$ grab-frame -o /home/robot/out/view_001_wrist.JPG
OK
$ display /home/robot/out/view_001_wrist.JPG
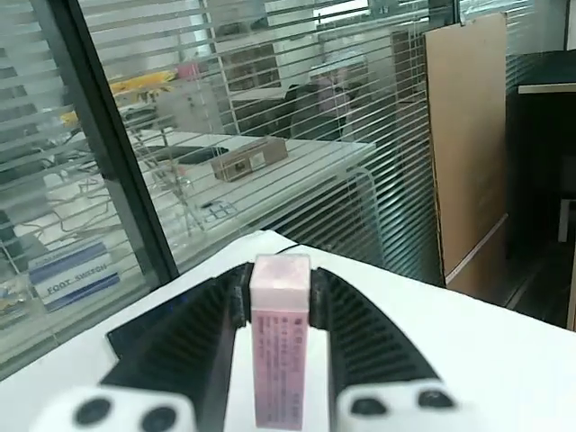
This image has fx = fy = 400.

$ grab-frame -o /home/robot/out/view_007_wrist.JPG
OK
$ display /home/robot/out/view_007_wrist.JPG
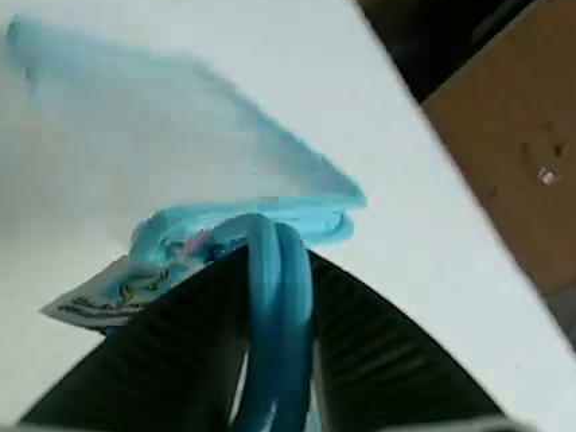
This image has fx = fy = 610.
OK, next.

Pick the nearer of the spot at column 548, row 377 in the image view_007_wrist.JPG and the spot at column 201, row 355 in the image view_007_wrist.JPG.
The spot at column 201, row 355 in the image view_007_wrist.JPG
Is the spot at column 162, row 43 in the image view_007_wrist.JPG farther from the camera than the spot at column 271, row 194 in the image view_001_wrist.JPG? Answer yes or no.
No
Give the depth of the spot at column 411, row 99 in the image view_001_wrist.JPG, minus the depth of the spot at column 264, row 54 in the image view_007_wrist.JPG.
64.3 cm
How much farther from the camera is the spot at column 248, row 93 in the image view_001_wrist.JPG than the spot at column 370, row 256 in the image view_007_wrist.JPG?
34.1 cm
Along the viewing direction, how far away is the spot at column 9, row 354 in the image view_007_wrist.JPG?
~31.6 cm
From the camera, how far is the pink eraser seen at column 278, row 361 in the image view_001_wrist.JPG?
~13.6 cm
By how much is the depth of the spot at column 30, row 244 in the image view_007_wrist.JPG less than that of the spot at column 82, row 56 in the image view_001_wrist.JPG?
23.5 cm
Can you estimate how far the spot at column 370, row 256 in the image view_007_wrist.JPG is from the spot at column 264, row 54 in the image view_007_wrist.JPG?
~17.6 cm
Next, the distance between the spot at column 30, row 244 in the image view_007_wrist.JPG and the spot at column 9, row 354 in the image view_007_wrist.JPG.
~5.9 cm
